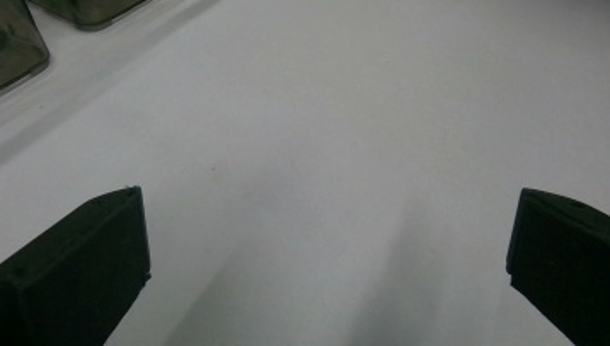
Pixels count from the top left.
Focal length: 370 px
State how much farther from the camera the spot at x=592, y=108 is than the spot at x=89, y=290. Use a full sentence.
From the camera, the spot at x=592, y=108 is more distant than the spot at x=89, y=290 by 14.4 cm.
State how much farther from the camera the spot at x=275, y=108 is than the spot at x=466, y=227. Use a full sentence.
From the camera, the spot at x=275, y=108 is more distant than the spot at x=466, y=227 by 2.4 cm.
State how much farther from the camera the spot at x=518, y=45 is than the spot at x=205, y=70. Use a full sentence.
From the camera, the spot at x=518, y=45 is more distant than the spot at x=205, y=70 by 5.5 cm.
How far from the spot at x=275, y=108 is the spot at x=518, y=45? Use a full sentence.
From the spot at x=518, y=45 to the spot at x=275, y=108 it is 17.1 cm.
From this vantage point, how far off is the spot at x=283, y=72? Use a full sentence.
The distance from the camera to the spot at x=283, y=72 is 19.1 cm.
Not the pixel distance, the real one: how far is the spot at x=466, y=227 from the spot at x=283, y=72? Use a full sentence.
The actual distance between the spot at x=466, y=227 and the spot at x=283, y=72 is close to 11.3 cm.
The spot at x=205, y=70 to the spot at x=592, y=108, how far? Use a full sentence.
The actual distance between the spot at x=205, y=70 and the spot at x=592, y=108 is close to 21.2 cm.
